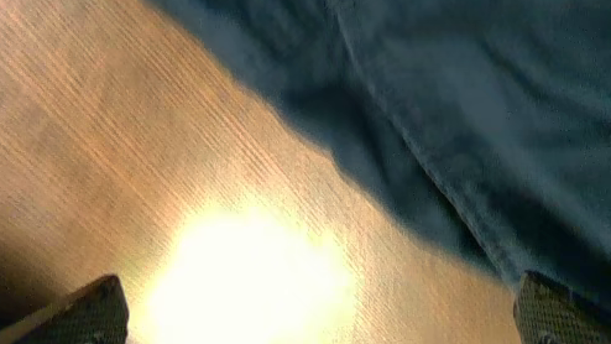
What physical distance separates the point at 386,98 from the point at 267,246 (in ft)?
0.261

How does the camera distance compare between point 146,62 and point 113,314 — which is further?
point 146,62

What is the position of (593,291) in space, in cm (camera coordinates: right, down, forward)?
(13.1, 5.4, 17.7)

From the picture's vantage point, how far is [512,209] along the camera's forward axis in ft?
0.554

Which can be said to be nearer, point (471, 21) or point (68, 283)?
point (471, 21)

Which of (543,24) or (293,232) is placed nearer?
(543,24)

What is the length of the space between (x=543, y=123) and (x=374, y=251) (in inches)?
3.45

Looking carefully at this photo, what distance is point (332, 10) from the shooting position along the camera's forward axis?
0.414 ft

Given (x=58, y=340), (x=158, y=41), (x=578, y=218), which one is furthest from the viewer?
(x=578, y=218)

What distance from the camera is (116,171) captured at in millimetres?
149

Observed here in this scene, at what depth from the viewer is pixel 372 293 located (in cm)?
19.4

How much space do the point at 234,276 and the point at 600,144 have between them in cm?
16.3

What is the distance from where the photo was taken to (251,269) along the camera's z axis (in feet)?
0.586

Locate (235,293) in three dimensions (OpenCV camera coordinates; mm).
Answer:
(-31, 55, 186)

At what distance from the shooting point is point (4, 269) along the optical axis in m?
0.168

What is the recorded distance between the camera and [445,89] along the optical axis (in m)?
0.144

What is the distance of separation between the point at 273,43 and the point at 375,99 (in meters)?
0.041

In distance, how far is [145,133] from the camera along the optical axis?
0.142m

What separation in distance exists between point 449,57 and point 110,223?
0.142 m

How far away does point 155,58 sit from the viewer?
5.10 inches

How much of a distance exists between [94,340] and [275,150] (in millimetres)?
83

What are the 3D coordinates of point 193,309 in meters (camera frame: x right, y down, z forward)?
(-0.051, 0.063, 0.188)

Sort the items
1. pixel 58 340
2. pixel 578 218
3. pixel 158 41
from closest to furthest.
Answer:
pixel 58 340, pixel 158 41, pixel 578 218
